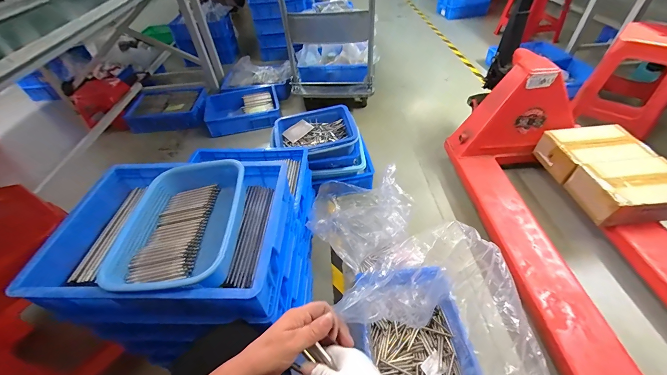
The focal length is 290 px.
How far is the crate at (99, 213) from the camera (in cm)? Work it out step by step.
Edge pixels: (7, 288), (280, 284)
Real size ≈ 53.4 cm
Size in the image = √((280 − 7)² + (288 − 284)²) = 273 px
Depth = focal length × real size / size in the image = 290 × 53.4 / 273 = 56.7 cm
